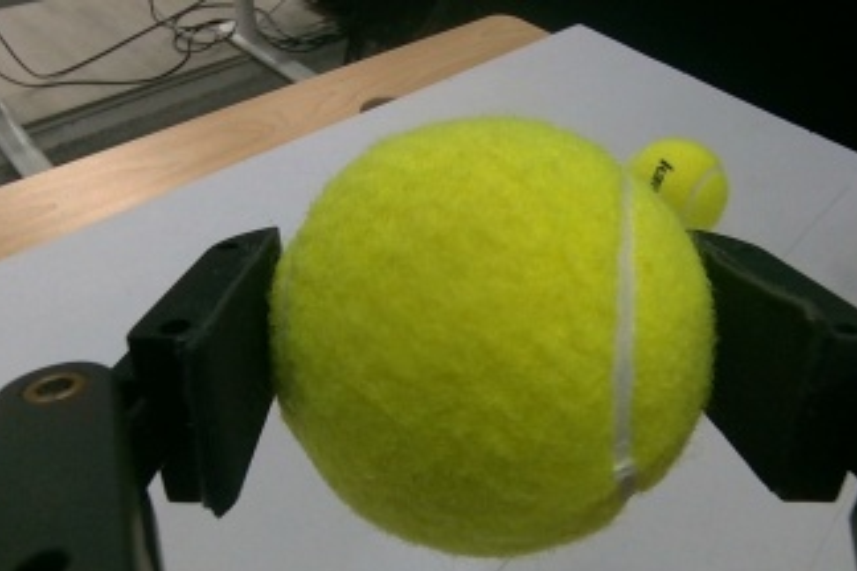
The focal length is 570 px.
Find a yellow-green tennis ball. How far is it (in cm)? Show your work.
Pixel: (678, 165)
Opposite edges: (652, 143), (723, 210)
Size in the image = sqrt((723 - 652)^2 + (210 - 143)^2) = 98 px
Actual size: about 5.7 cm
Depth = focal length * actual size / size in the image = 570 * 5.7 / 98 = 33.2 cm
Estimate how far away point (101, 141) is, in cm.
151.7
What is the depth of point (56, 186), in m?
0.393
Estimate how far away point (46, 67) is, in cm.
173.6
